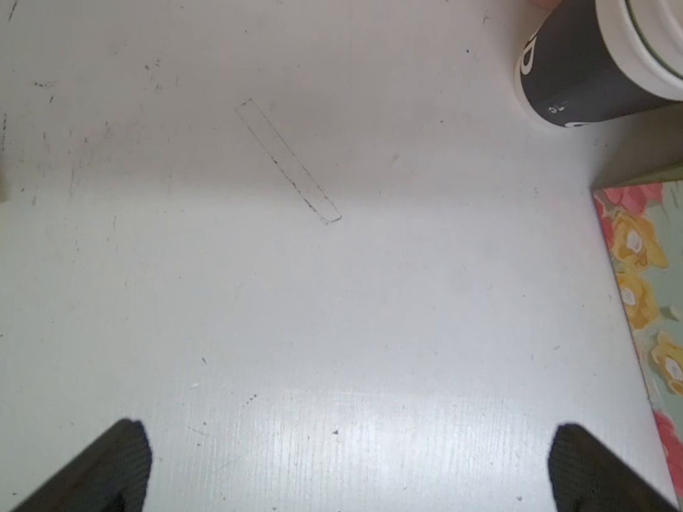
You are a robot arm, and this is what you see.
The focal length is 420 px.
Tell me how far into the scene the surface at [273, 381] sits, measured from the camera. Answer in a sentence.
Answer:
The surface at [273, 381] lies at roughly 26.0cm from the camera.
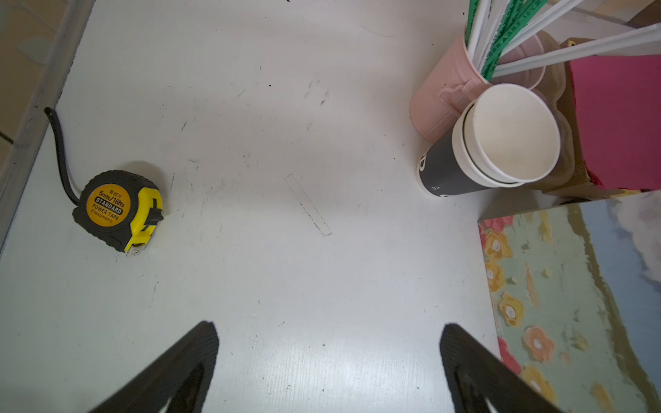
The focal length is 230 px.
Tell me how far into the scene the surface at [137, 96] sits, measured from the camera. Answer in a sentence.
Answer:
The surface at [137, 96] lies at roughly 29.1cm from the camera.
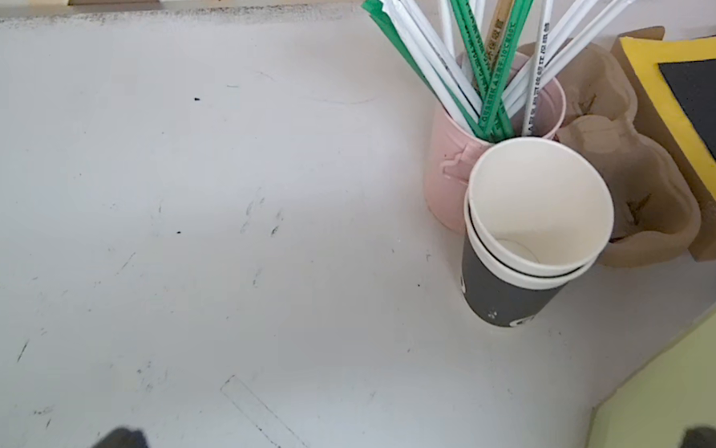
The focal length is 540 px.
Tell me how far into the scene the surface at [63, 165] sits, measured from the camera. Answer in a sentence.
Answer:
The surface at [63, 165] lies at roughly 48.9cm from the camera.
